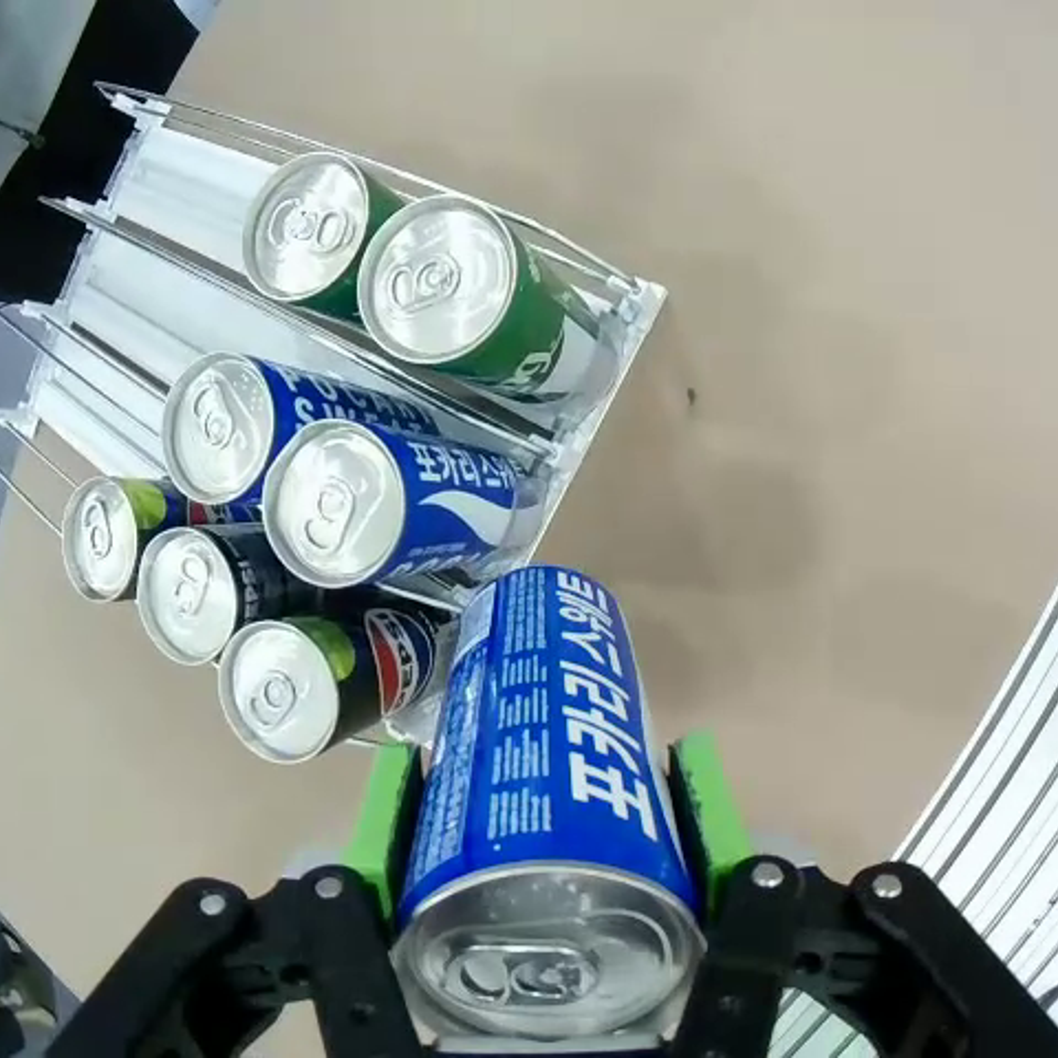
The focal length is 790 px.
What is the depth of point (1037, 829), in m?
0.422
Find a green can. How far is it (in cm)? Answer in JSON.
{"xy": [314, 219], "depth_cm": 24.0}
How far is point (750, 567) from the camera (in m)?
0.343
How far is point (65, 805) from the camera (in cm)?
48.2
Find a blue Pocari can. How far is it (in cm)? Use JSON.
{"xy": [549, 902], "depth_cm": 10.3}
